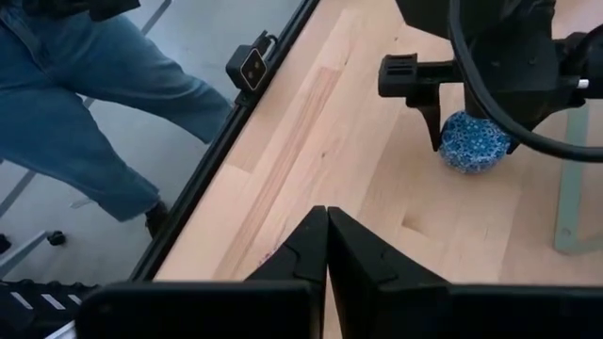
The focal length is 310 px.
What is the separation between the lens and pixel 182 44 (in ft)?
6.01

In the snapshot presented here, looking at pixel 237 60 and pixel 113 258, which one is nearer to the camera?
pixel 237 60

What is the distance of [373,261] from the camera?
0.219 ft

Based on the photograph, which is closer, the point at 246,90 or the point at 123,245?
the point at 246,90

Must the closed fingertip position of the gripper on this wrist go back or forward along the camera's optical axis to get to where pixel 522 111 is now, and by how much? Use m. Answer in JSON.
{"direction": "forward", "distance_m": 0.093}

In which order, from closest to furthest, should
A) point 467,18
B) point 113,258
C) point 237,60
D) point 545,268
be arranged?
1. point 467,18
2. point 545,268
3. point 237,60
4. point 113,258

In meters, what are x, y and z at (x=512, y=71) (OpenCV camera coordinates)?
(0.136, -0.063, 0.195)

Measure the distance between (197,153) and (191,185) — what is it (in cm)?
103.2

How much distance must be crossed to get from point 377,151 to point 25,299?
517mm

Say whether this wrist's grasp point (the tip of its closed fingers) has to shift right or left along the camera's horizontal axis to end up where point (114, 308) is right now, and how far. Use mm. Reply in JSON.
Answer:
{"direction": "left", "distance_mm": 31}

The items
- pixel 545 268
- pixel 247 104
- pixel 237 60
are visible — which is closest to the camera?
pixel 545 268

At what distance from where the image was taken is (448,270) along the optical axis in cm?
29.2

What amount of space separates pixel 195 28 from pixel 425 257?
1987 millimetres

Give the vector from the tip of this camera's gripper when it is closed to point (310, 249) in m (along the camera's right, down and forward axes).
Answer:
(-0.008, 0.000, -0.037)

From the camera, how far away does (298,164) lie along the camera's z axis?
0.38m

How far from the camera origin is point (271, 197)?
367mm

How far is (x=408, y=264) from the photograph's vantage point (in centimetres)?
6.6

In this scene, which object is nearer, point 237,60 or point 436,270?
point 436,270

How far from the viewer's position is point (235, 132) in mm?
421

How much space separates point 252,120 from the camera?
16.65 inches

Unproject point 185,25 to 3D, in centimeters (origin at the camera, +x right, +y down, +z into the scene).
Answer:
(-72.2, -89.2, 190.2)

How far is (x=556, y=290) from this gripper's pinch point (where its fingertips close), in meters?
0.08

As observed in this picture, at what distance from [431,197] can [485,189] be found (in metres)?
0.05

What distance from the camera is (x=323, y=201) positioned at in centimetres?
35.0

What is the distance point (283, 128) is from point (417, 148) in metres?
0.17

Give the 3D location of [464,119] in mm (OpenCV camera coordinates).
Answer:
(163, -49, 303)

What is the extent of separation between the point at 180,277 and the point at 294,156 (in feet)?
0.64
